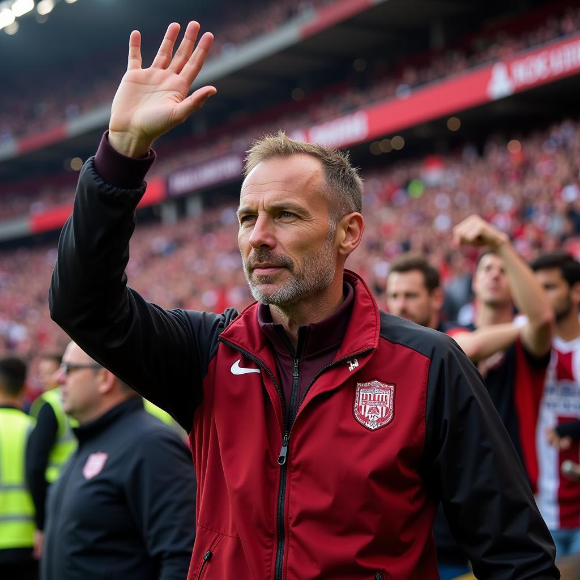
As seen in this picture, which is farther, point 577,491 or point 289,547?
point 577,491

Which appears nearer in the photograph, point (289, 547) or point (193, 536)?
point (289, 547)

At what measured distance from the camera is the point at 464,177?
16.3 meters

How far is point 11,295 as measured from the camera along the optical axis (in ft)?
94.8

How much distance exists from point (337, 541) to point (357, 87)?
23.9 meters

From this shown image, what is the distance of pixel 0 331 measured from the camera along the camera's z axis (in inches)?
918

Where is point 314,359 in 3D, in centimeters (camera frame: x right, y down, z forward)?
(6, 17, 189)

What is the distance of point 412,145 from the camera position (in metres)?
23.4

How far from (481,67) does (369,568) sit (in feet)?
59.7

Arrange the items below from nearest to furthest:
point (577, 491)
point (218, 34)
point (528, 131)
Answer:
1. point (577, 491)
2. point (528, 131)
3. point (218, 34)

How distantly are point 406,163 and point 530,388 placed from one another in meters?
19.2

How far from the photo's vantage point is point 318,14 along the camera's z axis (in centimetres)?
2294

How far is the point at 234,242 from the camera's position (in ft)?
71.9

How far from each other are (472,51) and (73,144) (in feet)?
67.5

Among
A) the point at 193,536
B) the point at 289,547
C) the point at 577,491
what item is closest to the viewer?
the point at 289,547

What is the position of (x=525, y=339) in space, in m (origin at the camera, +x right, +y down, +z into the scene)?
(0.99, 0.21, 3.30)

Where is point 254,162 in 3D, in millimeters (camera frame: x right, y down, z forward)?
(-90, -324, 2002)

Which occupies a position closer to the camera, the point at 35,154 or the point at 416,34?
the point at 416,34

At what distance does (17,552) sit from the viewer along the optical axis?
4.23m

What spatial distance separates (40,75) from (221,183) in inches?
650

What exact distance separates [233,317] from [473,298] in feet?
16.8

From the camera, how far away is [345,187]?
2.04 metres

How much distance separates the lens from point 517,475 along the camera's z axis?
178 centimetres
